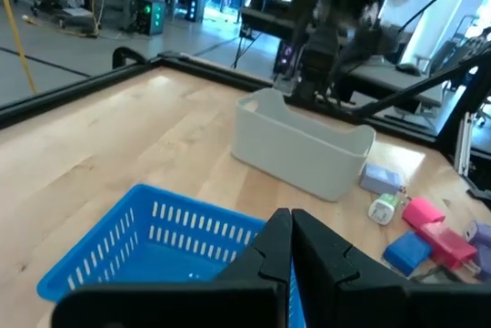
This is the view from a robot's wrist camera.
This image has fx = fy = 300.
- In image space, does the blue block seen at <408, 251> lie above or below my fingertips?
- In the image, the blue block seen at <408, 251> is below the fingertips.
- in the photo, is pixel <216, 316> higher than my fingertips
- No.
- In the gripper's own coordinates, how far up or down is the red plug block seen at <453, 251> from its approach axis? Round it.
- It's 16 cm down.
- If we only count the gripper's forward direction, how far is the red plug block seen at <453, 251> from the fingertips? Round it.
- Estimated 20 cm.
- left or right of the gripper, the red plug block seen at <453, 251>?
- Right.
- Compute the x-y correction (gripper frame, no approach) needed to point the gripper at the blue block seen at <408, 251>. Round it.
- It's 16 cm right and 15 cm down in the gripper's frame.
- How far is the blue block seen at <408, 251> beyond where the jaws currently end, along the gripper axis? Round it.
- The blue block seen at <408, 251>: 19 cm.
